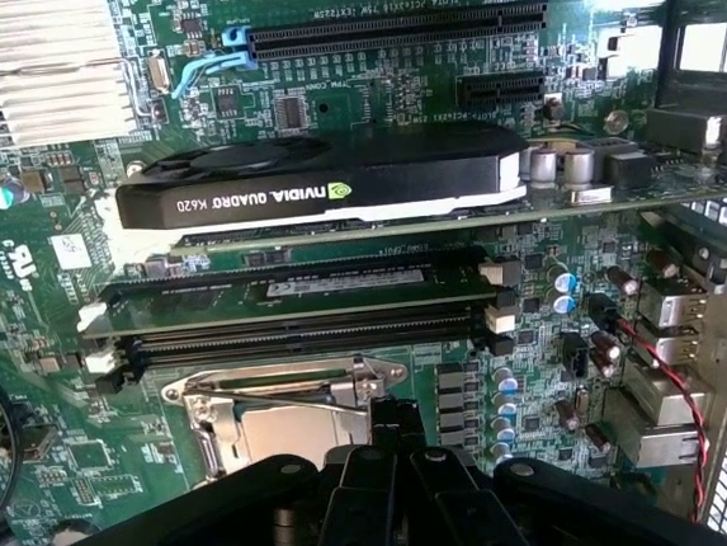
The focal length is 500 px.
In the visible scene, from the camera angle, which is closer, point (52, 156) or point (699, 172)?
point (699, 172)

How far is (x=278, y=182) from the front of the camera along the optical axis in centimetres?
10.3

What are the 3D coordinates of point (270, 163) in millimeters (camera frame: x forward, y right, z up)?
(113, -21, 25)

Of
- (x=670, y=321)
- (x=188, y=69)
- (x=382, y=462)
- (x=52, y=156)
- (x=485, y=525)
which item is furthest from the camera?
(x=670, y=321)

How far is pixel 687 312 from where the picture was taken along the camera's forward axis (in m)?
0.186

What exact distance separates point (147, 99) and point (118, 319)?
7.3cm

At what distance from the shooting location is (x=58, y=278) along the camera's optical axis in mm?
185

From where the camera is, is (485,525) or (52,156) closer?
(485,525)

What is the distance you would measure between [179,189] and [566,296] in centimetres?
14.5

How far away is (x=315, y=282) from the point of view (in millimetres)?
175

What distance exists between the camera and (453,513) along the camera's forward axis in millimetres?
84

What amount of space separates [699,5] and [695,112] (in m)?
0.035

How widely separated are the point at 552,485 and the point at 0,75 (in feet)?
0.605

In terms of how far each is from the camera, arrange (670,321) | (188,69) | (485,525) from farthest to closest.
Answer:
1. (670,321)
2. (188,69)
3. (485,525)

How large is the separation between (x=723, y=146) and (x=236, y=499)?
0.455ft

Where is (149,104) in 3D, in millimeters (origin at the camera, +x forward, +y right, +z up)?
(160, -70, 55)

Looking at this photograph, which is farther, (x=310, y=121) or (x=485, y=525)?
(x=310, y=121)

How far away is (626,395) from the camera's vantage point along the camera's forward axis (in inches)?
8.37

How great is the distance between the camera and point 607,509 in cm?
8.6

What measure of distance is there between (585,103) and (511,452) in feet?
0.507

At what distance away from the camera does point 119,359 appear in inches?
7.23

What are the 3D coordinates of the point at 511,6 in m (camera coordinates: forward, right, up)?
(0.145, 0.043, 0.078)

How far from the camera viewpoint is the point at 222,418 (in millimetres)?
208
